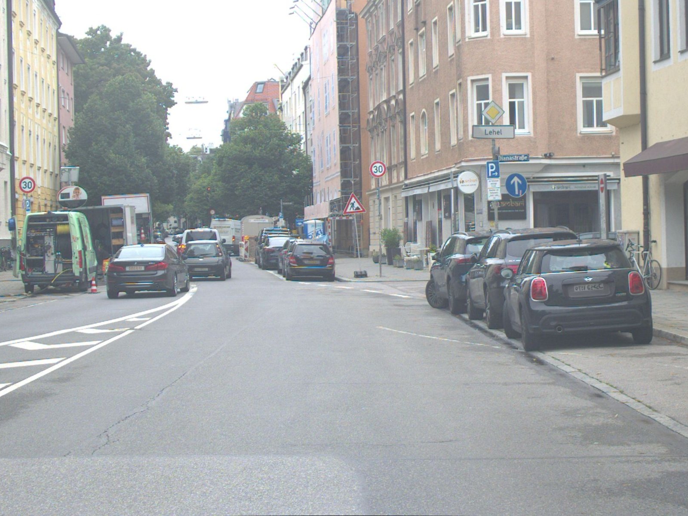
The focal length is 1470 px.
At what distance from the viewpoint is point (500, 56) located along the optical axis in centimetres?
5145

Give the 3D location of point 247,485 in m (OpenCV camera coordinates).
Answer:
(-0.61, 1.43, 9.32)

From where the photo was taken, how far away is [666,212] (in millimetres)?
33593

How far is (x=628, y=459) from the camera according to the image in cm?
1036

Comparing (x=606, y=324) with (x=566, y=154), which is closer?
(x=606, y=324)

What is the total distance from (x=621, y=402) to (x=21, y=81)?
64.1m

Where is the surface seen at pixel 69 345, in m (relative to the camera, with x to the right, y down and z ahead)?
(-4.01, 1.27, 21.48)

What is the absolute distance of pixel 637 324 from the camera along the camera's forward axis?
1906 cm

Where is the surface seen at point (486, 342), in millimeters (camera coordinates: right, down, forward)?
(2111, 1253, 21869)

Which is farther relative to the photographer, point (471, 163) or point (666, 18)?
point (471, 163)

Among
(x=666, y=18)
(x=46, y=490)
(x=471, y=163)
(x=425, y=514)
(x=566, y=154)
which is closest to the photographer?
(x=425, y=514)

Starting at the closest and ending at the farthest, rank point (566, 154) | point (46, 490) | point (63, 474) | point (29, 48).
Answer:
point (46, 490) → point (63, 474) → point (566, 154) → point (29, 48)

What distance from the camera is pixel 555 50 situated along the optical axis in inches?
2028

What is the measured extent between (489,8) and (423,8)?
16.6m

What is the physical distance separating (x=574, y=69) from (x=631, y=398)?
127 ft

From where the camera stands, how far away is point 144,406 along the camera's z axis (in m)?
13.8

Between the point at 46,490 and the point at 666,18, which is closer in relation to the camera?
the point at 46,490

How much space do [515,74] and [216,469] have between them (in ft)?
139

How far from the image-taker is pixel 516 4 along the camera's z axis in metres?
51.3

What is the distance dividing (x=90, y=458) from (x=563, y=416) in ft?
14.3

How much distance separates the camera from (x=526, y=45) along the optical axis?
51.2 meters

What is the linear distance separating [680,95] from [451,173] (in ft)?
90.8

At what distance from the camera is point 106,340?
22.9 m
